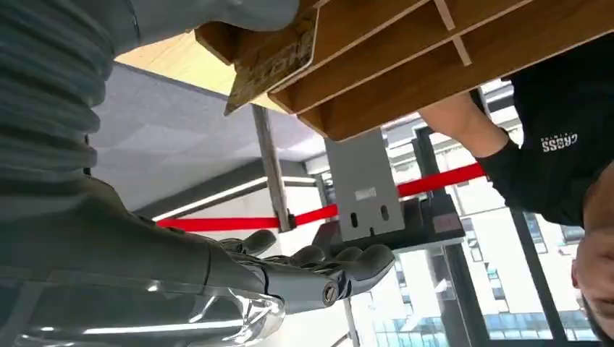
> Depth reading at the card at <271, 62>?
~0.15 m.
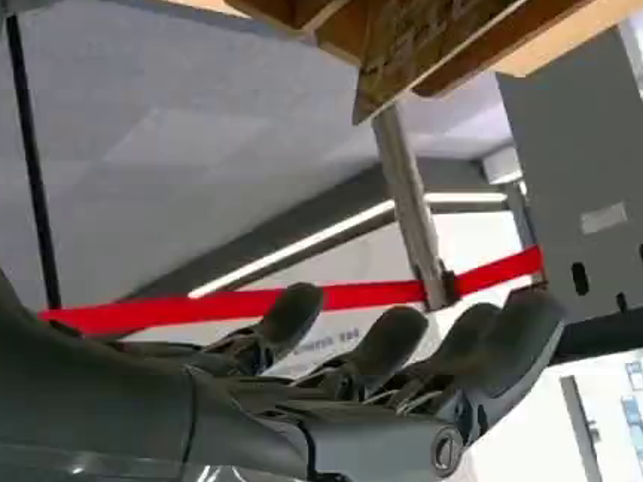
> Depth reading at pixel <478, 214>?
~3.70 m.
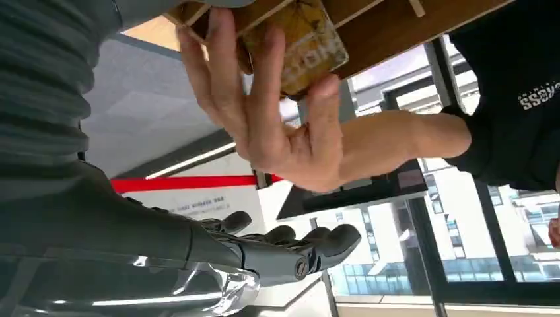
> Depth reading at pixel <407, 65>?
~2.79 m.
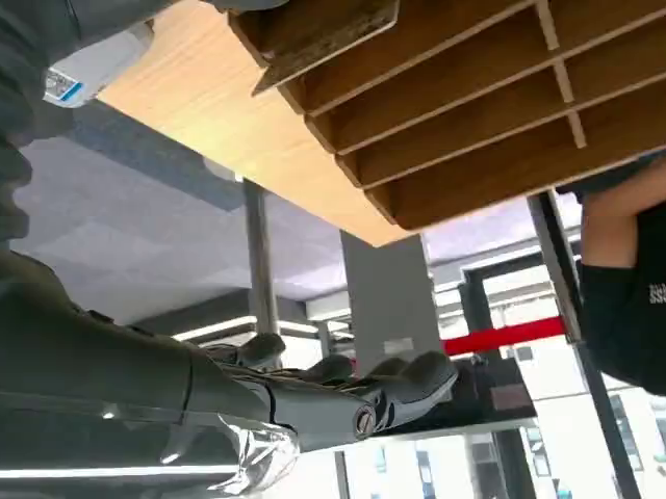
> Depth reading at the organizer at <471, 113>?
~0.22 m.
